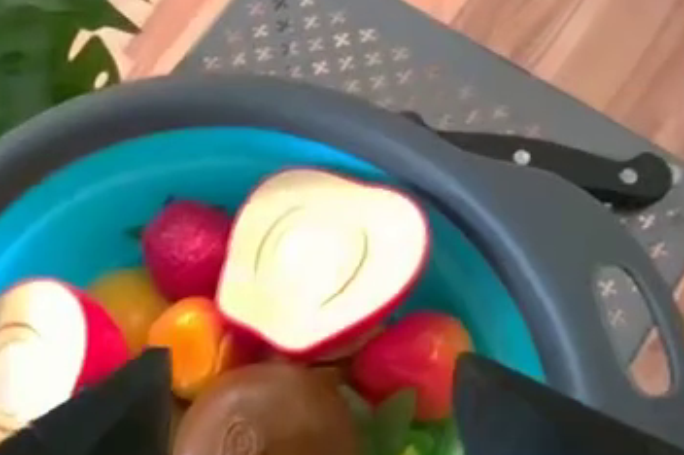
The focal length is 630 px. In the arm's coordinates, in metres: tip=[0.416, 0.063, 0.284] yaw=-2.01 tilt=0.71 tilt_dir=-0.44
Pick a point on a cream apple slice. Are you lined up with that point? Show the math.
Cream apple slice: at (325, 257)
Going straight down, the gripper lands at: (298, 424)
Error right in the picture ≈ 0.009 m
Error up in the picture ≈ 0.047 m
Picture right, in the arm's axes = (cos(yaw), sin(yaw)) = (cos(-2.01), sin(-2.01)) = (-0.425, -0.905)
Picture up, in the arm's axes = (-sin(yaw), cos(yaw)) = (0.905, -0.425)
Move = error right × picture right + error up × picture up = 0.009 × (-0.425, -0.905) + 0.047 × (0.905, -0.425) = (0.039, -0.028) m
Target = tip + move = (0.416, 0.063) + (0.039, -0.028) = (0.455, 0.035) m
Distance to move = √(0.039² + (-0.028)²) = 0.048 m
Lined up (within 0.02 m)? 0.048 ≥ 0.02, so no
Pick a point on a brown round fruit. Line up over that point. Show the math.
Brown round fruit: at (265, 450)
Going straight down, the gripper lands at: (298, 424)
Error right in the picture ≈ -0.008 m
Error up in the picture ≈ -0.006 m
Picture right, in the arm's axes = (cos(yaw), sin(yaw)) = (cos(-2.01), sin(-2.01)) = (-0.425, -0.905)
Picture up, in the arm's axes = (-sin(yaw), cos(yaw)) = (0.905, -0.425)
Move = error right × picture right + error up × picture up = -0.008 × (-0.425, -0.905) + (-0.006) × (0.905, -0.425) = (-0.002, 0.010) m
Target = tip + move = (0.416, 0.063) + (-0.002, 0.010) = (0.414, 0.073) m
Distance to move = √((-0.002)² + 0.010²) = 0.010 m
Lined up before the move (within 0.02 m)? 0.010 < 0.02, so yes
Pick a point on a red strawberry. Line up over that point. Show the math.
Red strawberry: at (187, 228)
Going straight down, the gripper lands at: (298, 424)
Error right in the picture ≈ -0.032 m
Error up in the picture ≈ 0.063 m
Picture right, in the arm's axes = (cos(yaw), sin(yaw)) = (cos(-2.01), sin(-2.01)) = (-0.425, -0.905)
Picture up, in the arm's axes = (-sin(yaw), cos(yaw)) = (0.905, -0.425)
Move = error right × picture right + error up × picture up = -0.032 × (-0.425, -0.905) + 0.063 × (0.905, -0.425) = (0.071, 0.002) m
Target = tip + move = (0.416, 0.063) + (0.071, 0.002) = (0.487, 0.065) m
Distance to move = √(0.071² + 0.002²) = 0.071 m
Lined up before the move (within 0.02 m)? 0.071 ≥ 0.02, so no
